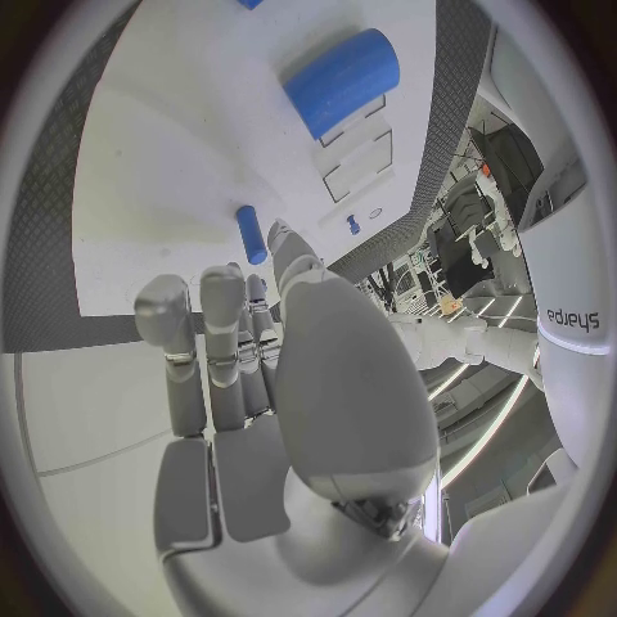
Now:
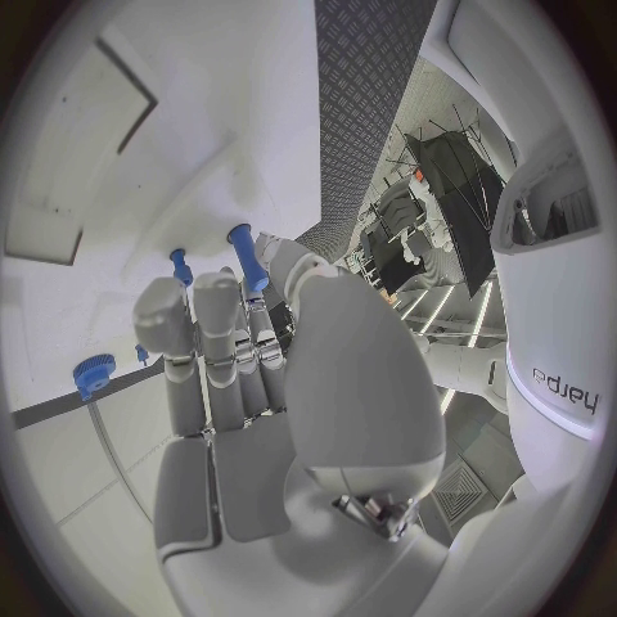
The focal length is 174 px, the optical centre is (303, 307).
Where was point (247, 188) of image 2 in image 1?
[386, 187]
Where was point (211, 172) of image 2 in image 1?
[378, 178]
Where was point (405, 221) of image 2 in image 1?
[473, 219]
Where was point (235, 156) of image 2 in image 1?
[387, 173]
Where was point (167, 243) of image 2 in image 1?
[348, 207]
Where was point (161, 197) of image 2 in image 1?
[359, 184]
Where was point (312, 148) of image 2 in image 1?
[415, 170]
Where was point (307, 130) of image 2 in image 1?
[414, 162]
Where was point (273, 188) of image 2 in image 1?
[394, 188]
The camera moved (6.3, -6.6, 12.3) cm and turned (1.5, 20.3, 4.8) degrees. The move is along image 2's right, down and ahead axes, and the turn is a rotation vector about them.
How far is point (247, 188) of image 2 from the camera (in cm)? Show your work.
In image 1: (386, 187)
Lens distortion: too large to triangulate
Estimated depth ≈ 10.4 cm
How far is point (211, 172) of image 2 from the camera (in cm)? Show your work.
In image 1: (378, 178)
Lens distortion: too large to triangulate
Estimated depth ≈ 7.7 cm
